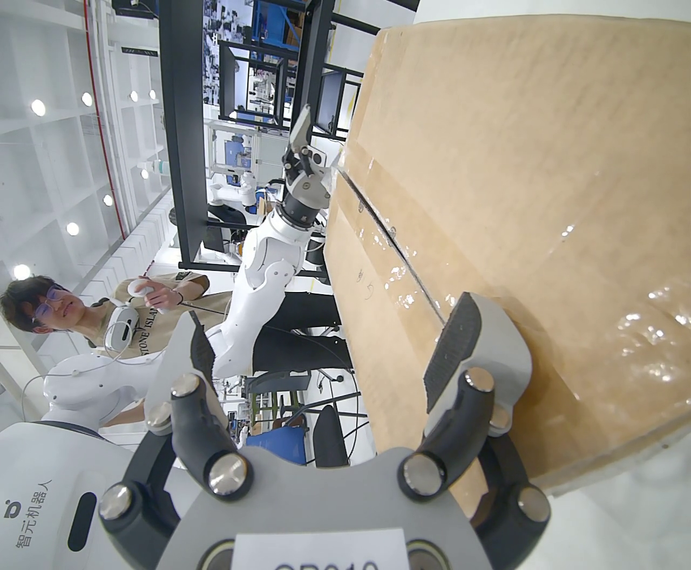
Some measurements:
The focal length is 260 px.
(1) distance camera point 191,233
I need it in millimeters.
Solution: ~783 millimeters
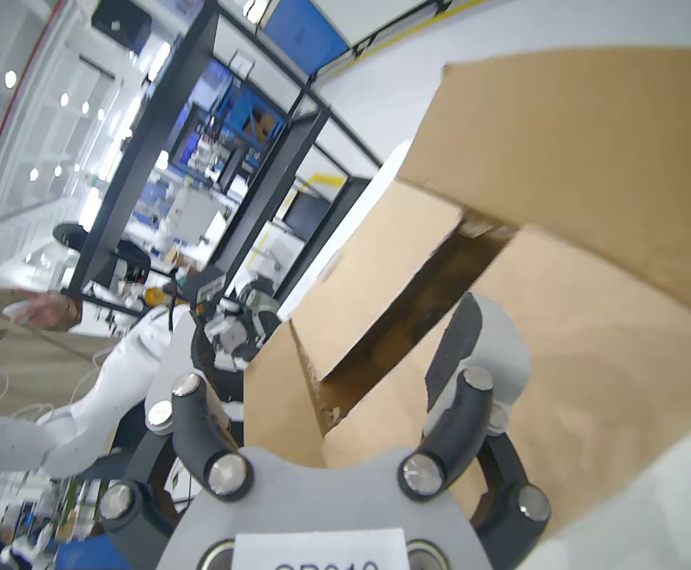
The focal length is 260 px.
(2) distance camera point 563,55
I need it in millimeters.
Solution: ~158 millimeters
